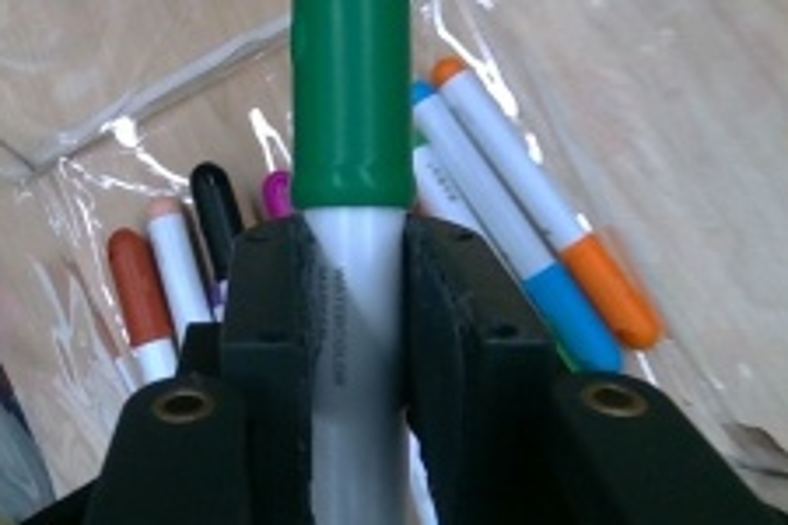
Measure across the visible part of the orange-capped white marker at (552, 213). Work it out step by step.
Actual span: about 13.4 cm
Edges: (436, 63), (652, 343)
Apparent span = sqrt((652 - 436)^2 + (343 - 63)^2) = 354 px
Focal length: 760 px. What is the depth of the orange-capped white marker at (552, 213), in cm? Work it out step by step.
Distance from the camera = focal length * actual span / apparent span = 760 * 13.4 / 354 = 28.8 cm
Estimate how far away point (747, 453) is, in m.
0.282
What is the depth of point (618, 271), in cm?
28.3
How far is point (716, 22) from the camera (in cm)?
31.2
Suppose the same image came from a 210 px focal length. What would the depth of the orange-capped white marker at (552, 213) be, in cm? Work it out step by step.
Distance from the camera = focal length * actual span / apparent span = 210 * 13.4 / 354 = 7.9 cm
